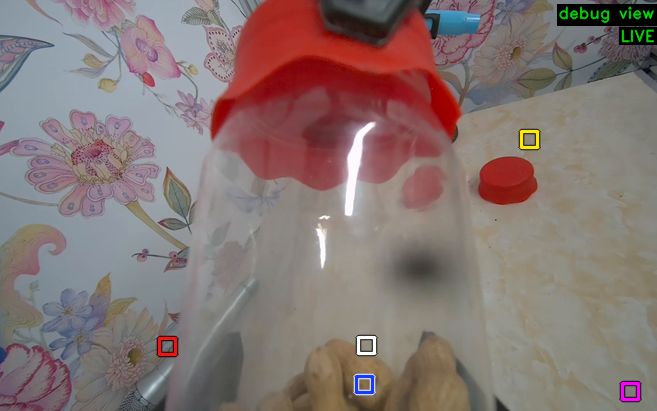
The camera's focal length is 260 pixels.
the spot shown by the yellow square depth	43 centimeters
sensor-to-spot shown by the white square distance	22 centimeters
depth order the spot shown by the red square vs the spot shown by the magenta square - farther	The spot shown by the red square
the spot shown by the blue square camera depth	7 centimeters
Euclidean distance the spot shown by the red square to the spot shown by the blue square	48 centimeters
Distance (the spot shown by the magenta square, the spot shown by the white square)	21 centimeters
